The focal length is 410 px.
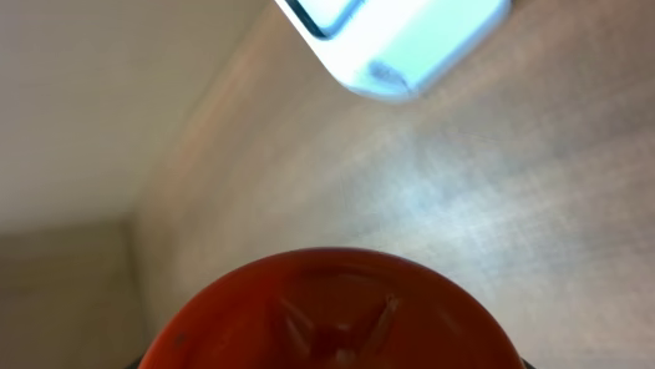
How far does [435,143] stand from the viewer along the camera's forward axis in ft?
0.822

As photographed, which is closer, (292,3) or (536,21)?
(536,21)

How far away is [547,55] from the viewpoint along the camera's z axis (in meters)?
0.196

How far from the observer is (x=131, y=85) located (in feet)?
1.420

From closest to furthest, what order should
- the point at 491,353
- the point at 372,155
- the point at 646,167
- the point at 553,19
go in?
the point at 491,353
the point at 646,167
the point at 553,19
the point at 372,155

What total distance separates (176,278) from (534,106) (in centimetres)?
60.5

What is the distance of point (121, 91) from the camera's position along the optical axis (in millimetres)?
438

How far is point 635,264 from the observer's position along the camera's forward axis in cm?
17.4

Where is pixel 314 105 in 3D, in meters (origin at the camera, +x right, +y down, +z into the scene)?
(-0.011, -0.066, 0.340)

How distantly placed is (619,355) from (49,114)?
1.730 feet

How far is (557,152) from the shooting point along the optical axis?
0.644ft

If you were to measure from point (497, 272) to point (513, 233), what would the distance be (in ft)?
0.083

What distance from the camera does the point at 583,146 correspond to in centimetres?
18.7

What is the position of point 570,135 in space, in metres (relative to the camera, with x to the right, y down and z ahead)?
(0.117, -0.024, 0.191)

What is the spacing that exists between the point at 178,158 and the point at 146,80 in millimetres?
180

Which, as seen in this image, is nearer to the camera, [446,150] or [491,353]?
[491,353]

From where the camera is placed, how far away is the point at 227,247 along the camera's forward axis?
19.45 inches

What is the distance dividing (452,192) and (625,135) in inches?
3.66

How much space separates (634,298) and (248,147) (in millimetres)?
349

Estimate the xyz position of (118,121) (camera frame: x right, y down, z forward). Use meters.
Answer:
(-0.254, -0.076, 0.497)

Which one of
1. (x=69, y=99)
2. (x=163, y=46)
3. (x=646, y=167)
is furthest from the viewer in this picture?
(x=69, y=99)

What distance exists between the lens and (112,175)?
0.645m

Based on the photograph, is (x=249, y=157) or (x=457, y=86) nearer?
(x=457, y=86)
